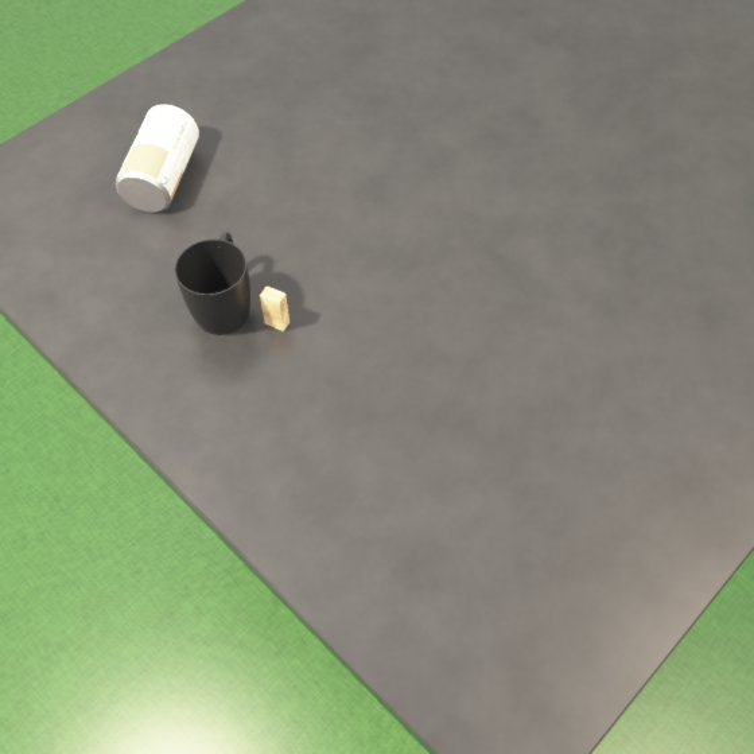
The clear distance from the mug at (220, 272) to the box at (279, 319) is 1.4 cm.
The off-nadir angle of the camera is 32°.
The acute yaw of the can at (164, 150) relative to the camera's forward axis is 11°.
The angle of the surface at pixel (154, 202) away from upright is 0°.
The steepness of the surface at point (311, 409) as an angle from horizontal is 0°.
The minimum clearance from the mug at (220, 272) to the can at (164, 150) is 10.8 cm.
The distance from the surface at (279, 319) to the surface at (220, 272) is 9.0 cm.
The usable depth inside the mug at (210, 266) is 7.9 cm.
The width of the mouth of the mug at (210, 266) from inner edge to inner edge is 7.2 cm.
